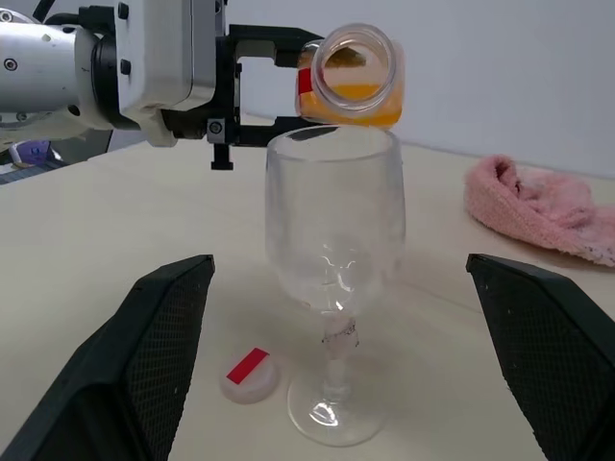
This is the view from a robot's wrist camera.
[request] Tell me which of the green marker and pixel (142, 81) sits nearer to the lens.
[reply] I don't see the green marker anywhere in the frame.
[request] How far is pixel (471, 220) located from pixel (34, 60)?
[reply] They're about 16.2 inches apart.
[request] What's the distance from my viewpoint to pixel (373, 361)?
[reply] 10.4 inches or so.
